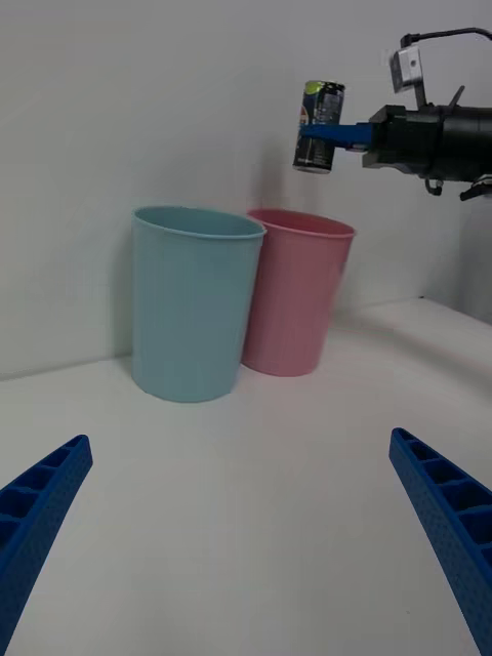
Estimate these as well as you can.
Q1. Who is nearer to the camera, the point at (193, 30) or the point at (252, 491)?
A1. The point at (252, 491)

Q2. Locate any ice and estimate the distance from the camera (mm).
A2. Not in the image

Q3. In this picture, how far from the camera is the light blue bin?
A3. 441 mm

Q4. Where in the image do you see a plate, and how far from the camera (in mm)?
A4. Not in this picture

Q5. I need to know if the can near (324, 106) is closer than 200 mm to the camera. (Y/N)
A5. N

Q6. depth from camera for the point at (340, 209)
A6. 734 mm

